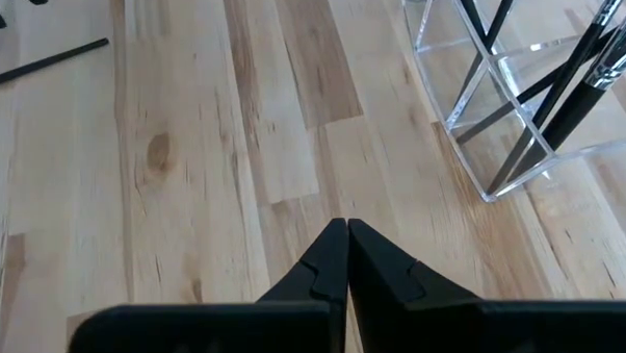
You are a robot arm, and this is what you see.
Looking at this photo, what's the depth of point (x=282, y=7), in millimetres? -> The depth is 286 millimetres.
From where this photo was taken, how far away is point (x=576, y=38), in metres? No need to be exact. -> It's roughly 0.25 metres from the lens.
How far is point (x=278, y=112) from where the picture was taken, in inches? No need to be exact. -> Around 10 inches.
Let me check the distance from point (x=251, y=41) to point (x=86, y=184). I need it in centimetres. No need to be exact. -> I get 17 centimetres.
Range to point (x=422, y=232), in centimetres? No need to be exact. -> 22 centimetres or so.
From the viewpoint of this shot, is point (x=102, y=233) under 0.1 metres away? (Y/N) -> N
